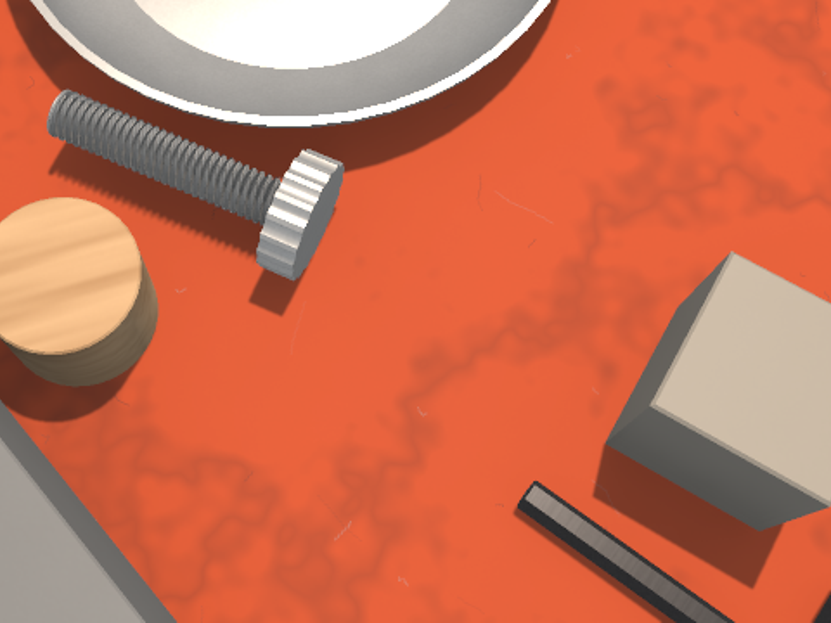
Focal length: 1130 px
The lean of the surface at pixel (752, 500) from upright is 0°.
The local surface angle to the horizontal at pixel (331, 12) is 0°.
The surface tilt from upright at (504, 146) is 90°.
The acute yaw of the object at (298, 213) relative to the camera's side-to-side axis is 23°.
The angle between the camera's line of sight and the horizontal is 71°.
